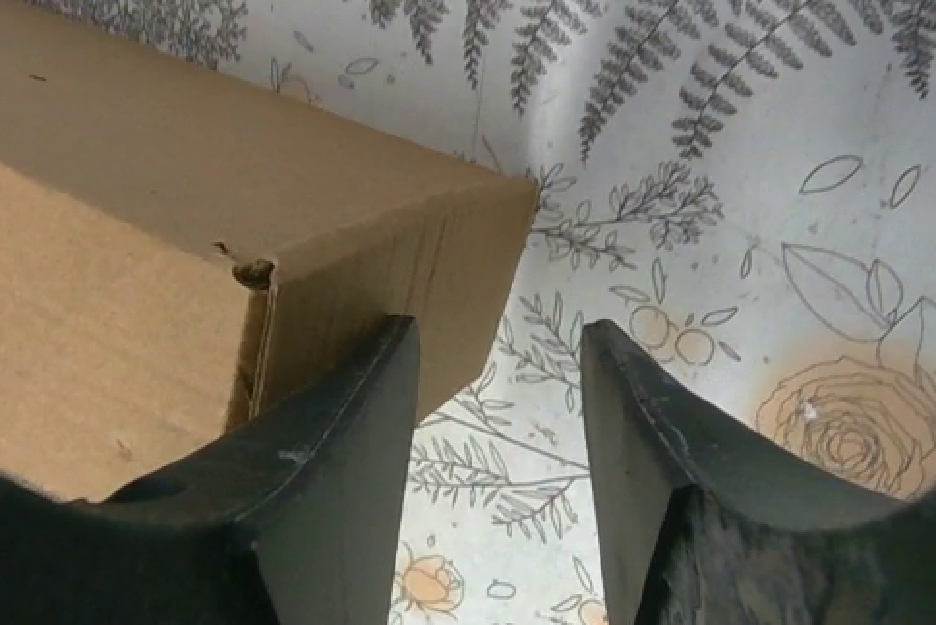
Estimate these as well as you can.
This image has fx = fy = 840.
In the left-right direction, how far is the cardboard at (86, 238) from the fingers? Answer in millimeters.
It's 60 mm left.

